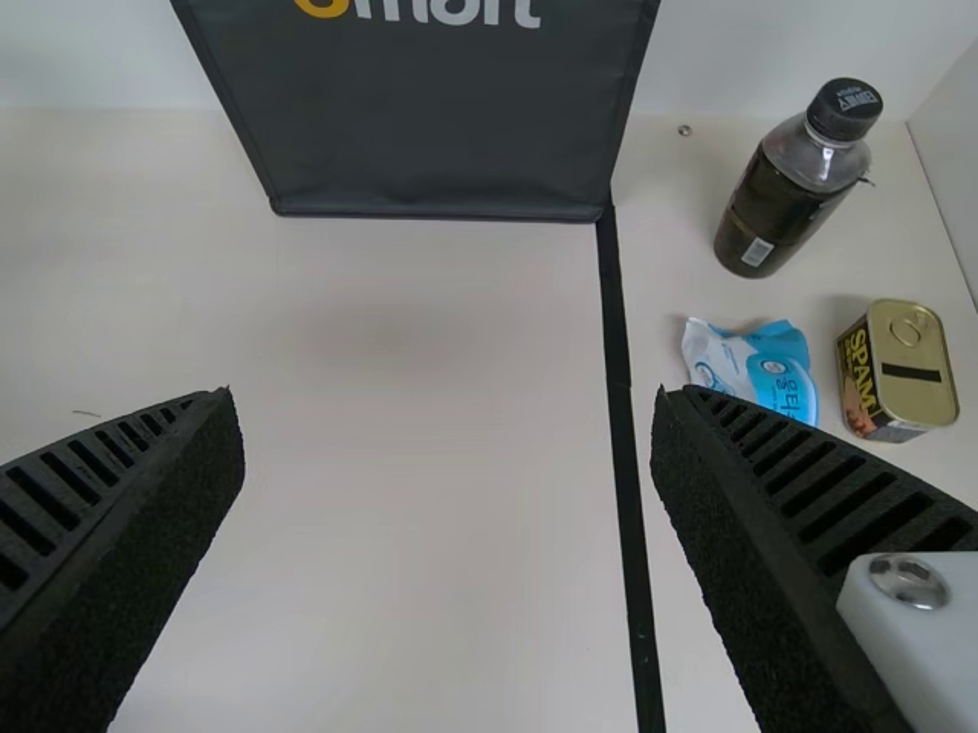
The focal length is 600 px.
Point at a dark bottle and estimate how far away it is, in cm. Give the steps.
Position in the image: (787, 199)
Edge pixels: (717, 257), (880, 94)
Size in pixels = √((880 - 717)² + (257 - 94)²) = 231 px
Actual size ≈ 16.7 cm
Distance from the camera = focal length · actual size / size in pixels = 600 · 16.7 / 231 = 43.4 cm
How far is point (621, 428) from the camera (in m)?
0.456
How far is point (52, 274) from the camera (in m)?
0.506
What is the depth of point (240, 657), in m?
0.387
